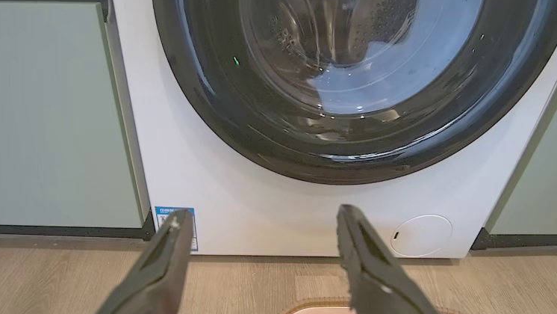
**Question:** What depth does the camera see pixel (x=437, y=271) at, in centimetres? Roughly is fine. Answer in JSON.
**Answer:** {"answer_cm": 72}

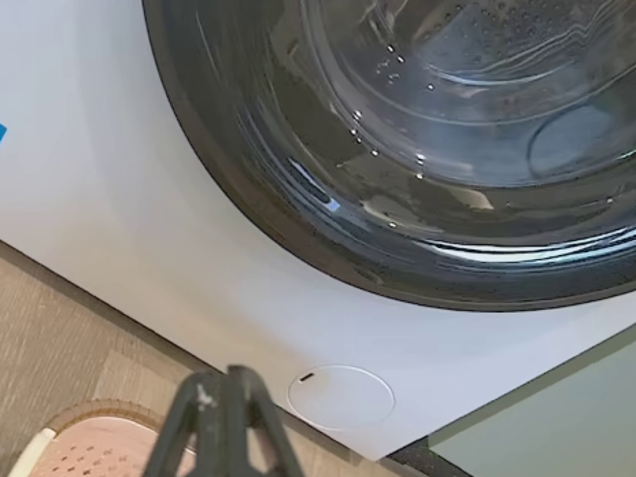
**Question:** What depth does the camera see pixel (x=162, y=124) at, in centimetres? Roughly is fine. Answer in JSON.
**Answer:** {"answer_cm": 51}

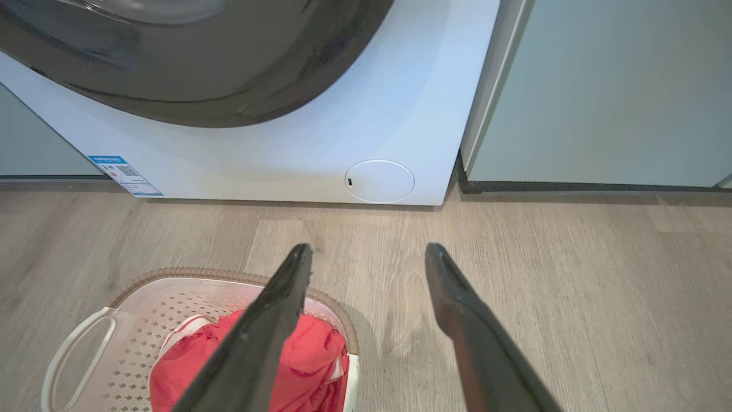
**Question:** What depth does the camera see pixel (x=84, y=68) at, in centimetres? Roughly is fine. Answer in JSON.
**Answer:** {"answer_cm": 28}

